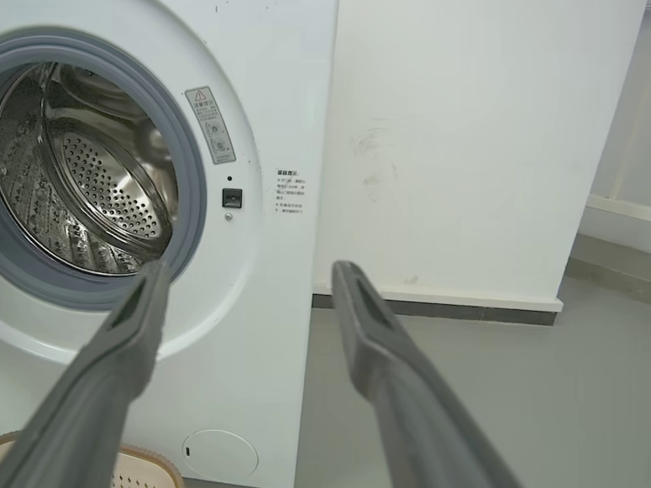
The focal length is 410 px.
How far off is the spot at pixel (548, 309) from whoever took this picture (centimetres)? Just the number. 121.9
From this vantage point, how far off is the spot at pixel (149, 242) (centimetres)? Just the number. 86.2
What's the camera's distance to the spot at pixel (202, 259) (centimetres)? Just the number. 49.0
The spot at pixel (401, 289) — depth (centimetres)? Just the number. 118.7
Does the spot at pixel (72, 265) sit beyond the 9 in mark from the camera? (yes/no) yes
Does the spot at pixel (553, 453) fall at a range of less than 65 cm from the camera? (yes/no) no
